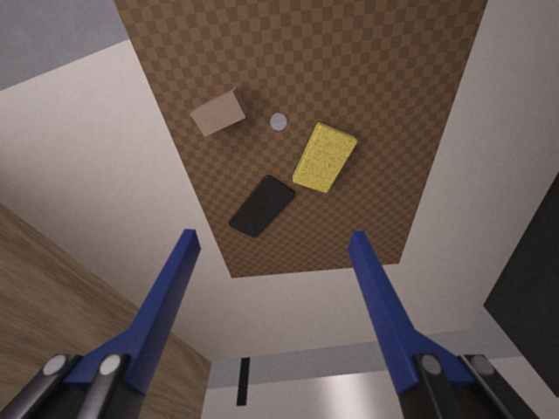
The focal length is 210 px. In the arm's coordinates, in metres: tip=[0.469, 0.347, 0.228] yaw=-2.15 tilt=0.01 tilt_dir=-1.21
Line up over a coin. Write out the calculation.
Coin: pixel (278, 121)
Spot straight below the gripper: (275, 115)
Offset right in the image ≈ 0.004 m
Offset up in the image ≈ -0.009 m
Image right, in the arm's axes = (cos(yaw), sin(yaw)) = (cos(-2.15), sin(-2.15)) = (-0.547, -0.837)
Image up, in the arm's axes = (-sin(yaw), cos(yaw)) = (0.837, -0.547)
Move = offset right * image right + offset up * image up = 0.004 * (-0.547, -0.837) + (-0.009) * (0.837, -0.547) = (-0.010, 0.002) m
Target = tip + move = (0.469, 0.347) + (-0.010, 0.002) = (0.459, 0.349) m
Distance to move = sqrt((-0.010)^2 + 0.002^2) = 0.010 m
Lined up before moving (within 0.02 m)? 0.010 < 0.02, so yes
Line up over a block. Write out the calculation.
Block: pixel (220, 112)
Spot straight below the gripper: (275, 115)
Offset right in the image ≈ -0.072 m
Offset up in the image ≈ 0.011 m
Image right, in the arm's axes = (cos(yaw), sin(yaw)) = (cos(-2.15), sin(-2.15)) = (-0.547, -0.837)
Image up, in the arm's axes = (-sin(yaw), cos(yaw)) = (0.837, -0.547)
Move = offset right * image right + offset up * image up = -0.072 * (-0.547, -0.837) + 0.011 * (0.837, -0.547) = (0.049, 0.054) m
Target = tip + move = (0.469, 0.347) + (0.049, 0.054) = (0.518, 0.401) m
Distance to move = sqrt(0.049^2 + 0.054^2) = 0.073 m
Lined up before moving (within 0.02 m)? 0.073 >= 0.02, so no
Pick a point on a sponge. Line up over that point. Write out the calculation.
Sponge: pixel (323, 157)
Spot straight below the gripper: (275, 115)
Offset right in the image ≈ 0.076 m
Offset up in the image ≈ -0.056 m
Image right, in the arm's axes = (cos(yaw), sin(yaw)) = (cos(-2.15), sin(-2.15)) = (-0.547, -0.837)
Image up, in the arm's axes = (-sin(yaw), cos(yaw)) = (0.837, -0.547)
Move = offset right * image right + offset up * image up = 0.076 * (-0.547, -0.837) + (-0.056) * (0.837, -0.547) = (-0.088, -0.033) m
Target = tip + move = (0.469, 0.347) + (-0.088, -0.033) = (0.381, 0.314) m
Distance to move = sqrt((-0.088)^2 + (-0.033)^2) = 0.094 m
Lined up before moving (within 0.02 m)? 0.094 >= 0.02, so no
